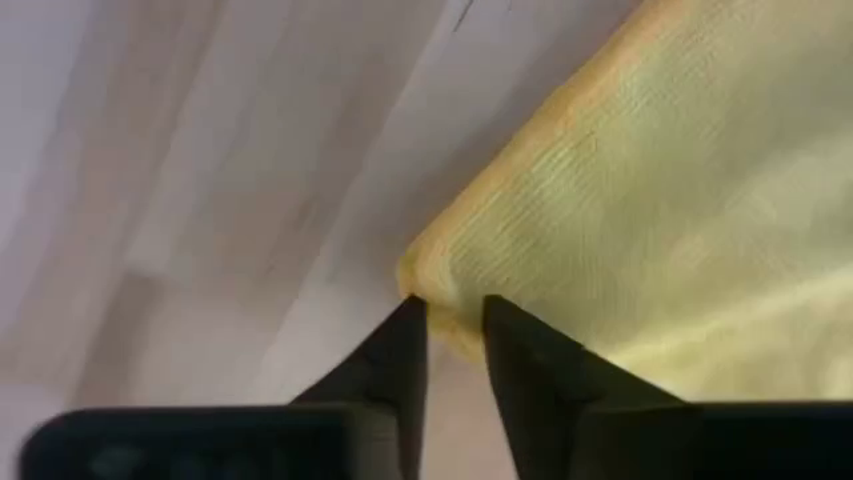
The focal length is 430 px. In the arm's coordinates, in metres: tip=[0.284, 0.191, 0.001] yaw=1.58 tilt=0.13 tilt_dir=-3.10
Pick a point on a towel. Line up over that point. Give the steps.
Towel: pixel (416, 283)
Spot straight below the gripper: (465, 303)
Gap right in the image ≈ -0.013 m
Gap up in the image ≈ 0.006 m
Image right, in the arm's axes = (cos(yaw), sin(yaw)) = (cos(1.58), sin(1.58)) = (-0.009, 1.000)
Image up, in the arm's axes = (-sin(yaw), cos(yaw)) = (-1.000, -0.009)
Move = gap right * image right + gap up * image up = -0.013 * (-0.009, 1.000) + 0.006 * (-1.000, -0.009) = (-0.006, -0.013) m
New position = tip + move = (0.284, 0.191) + (-0.006, -0.013) = (0.278, 0.178) m
Distance to move = sqrt((-0.006)^2 + (-0.013)^2) = 0.014 m
Lined up before moving (within 0.02 m)? 0.014 < 0.02, so yes
